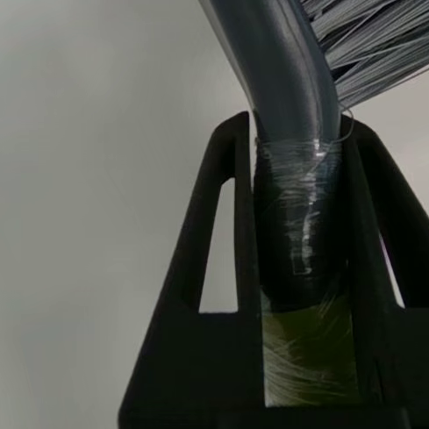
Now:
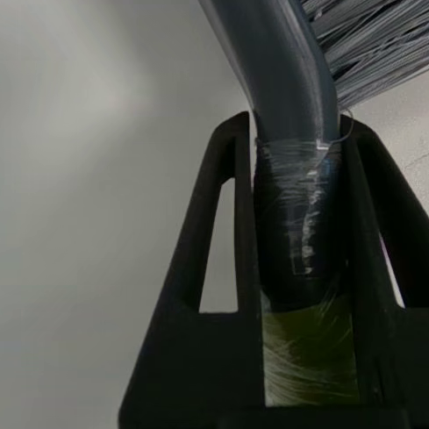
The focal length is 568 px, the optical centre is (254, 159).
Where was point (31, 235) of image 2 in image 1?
[167, 129]
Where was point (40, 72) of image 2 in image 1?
[168, 20]
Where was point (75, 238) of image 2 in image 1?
[194, 130]
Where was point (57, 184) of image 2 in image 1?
[182, 95]
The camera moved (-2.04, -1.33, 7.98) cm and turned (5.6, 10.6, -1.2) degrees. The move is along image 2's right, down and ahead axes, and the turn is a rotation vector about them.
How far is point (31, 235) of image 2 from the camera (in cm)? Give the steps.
In image 1: (167, 129)
Lens distortion: small
With the camera's turn undone = (167, 129) rotated by (-5.6, -10.6, 1.2) degrees = (55, 182)
Shift in y = 182 − 235 = -53 px
Pixels from centre = 182 − 159 = 23 px
Depth = (focal length × move down − pixels from centre × move ahead) ÷ shift = (568 × (-1.33) − 23 × 7.98) ÷ (-53) = (-755.44 − 183.54) ÷ (-53) = -938.98 ÷ (-53) = 17.7 cm
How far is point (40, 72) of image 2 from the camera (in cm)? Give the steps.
In image 1: (168, 20)
Lens distortion: small
With the camera's turn undone = (168, 20) rotated by (-5.6, -10.6, 1.2) degrees = (61, 70)
Shift in x = 61 − 40 = 21 px
Pixels from centre = 61 − 254 = -193 px
Depth = (focal length × move right − pixels from centre × move ahead) ÷ shift = (568 × (-2.04) − (-193) × 7.98) ÷ 21 = (-1158.72 − (-1540.14)) ÷ 21 = 381.42 ÷ 21 = 18.2 cm
